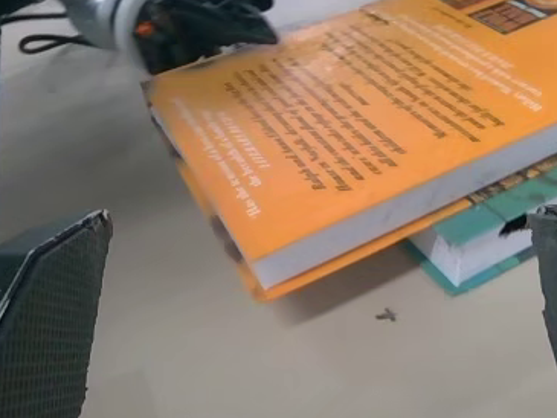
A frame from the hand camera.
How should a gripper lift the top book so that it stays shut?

Clamp both covers together

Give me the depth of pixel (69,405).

Pixel (69,405) has a depth from the camera of 8.0 cm.

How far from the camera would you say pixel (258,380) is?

From the lens, pixel (258,380) is about 24.6 cm away.

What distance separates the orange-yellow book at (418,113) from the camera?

In this image, the depth of the orange-yellow book at (418,113) is roughly 27.8 cm.

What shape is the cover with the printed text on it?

Rectangular

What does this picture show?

An orange hardcover book lies on top of a teal-green book on a pale surface, with dark gripper fingers at the left and right edges and a black and white device at the top.

